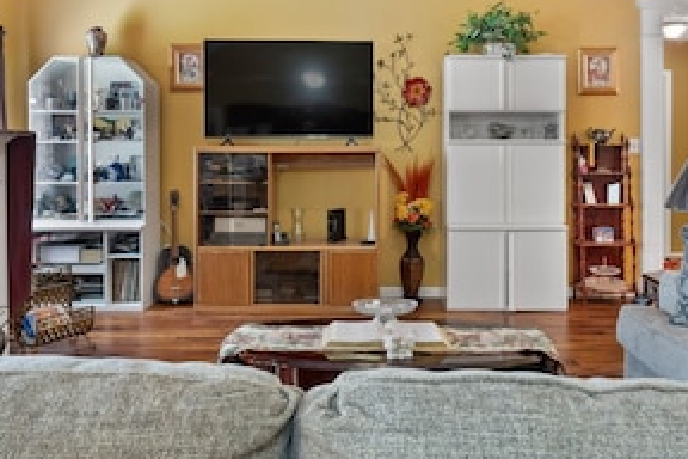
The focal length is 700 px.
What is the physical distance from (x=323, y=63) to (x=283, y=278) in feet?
5.17

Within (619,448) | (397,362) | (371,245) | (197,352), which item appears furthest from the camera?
(371,245)

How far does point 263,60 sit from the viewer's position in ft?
16.2

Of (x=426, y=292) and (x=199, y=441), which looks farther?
(x=426, y=292)

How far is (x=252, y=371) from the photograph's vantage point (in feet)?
2.80

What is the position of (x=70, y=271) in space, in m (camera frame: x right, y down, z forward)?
(-1.88, 0.27, 4.94)

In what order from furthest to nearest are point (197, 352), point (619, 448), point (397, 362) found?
1. point (197, 352)
2. point (397, 362)
3. point (619, 448)

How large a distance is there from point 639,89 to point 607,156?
54 centimetres

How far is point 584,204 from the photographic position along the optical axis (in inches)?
199

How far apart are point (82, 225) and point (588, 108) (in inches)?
146

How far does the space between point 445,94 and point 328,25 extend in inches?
40.7

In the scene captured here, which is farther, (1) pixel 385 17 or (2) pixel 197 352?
(1) pixel 385 17

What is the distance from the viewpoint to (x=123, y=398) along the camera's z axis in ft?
2.39

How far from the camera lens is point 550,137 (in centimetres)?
493

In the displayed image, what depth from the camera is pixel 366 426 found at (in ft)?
2.31

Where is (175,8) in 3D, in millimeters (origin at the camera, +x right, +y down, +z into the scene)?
(-1244, -1653, 5075)

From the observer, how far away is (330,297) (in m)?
4.96

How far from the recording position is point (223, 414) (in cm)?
73

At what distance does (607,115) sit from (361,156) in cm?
186

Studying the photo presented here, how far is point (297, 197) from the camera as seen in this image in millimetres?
5247

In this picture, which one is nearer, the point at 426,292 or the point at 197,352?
the point at 197,352

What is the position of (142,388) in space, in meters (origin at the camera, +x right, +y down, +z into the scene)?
(-0.21, 0.16, 0.74)

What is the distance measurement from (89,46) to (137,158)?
34.0 inches
